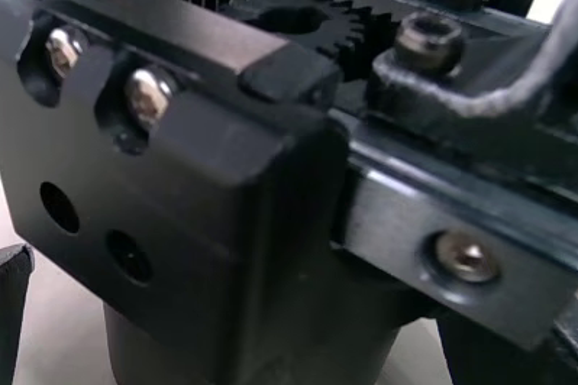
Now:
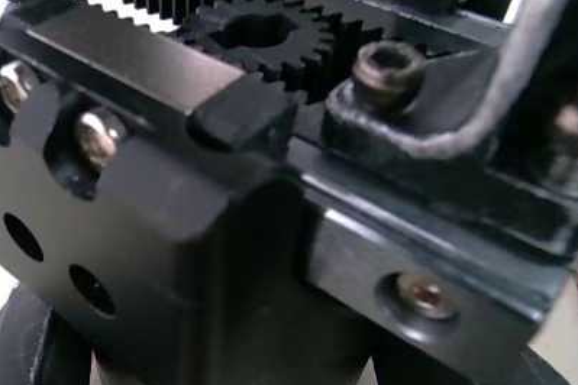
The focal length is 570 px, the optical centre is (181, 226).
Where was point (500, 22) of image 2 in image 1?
[523, 18]
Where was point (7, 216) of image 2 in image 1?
[45, 185]
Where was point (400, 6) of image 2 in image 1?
[427, 3]
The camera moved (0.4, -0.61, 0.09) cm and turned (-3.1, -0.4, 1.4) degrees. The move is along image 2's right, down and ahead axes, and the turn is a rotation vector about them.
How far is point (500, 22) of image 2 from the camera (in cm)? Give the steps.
In image 1: (523, 18)
Lens distortion: too large to triangulate
Depth ~ 6.7 cm
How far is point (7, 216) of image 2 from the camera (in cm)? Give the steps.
In image 1: (45, 185)
Lens distortion: small
Corrected for the turn = (45, 185) rotated by (3.1, 0.4, -1.4) degrees = (47, 157)
Shift in y = 157 - 216 = -59 px
Pixels from centre = 157 - 226 = -69 px
Depth = (focal length * move down - pixels from centre * move ahead) / shift = (570 * (-0.61) - (-69) * 0.09) / (-59) = (-347.7 - (-6.21)) / (-59) = -341.49 / (-59) = 5.8 cm
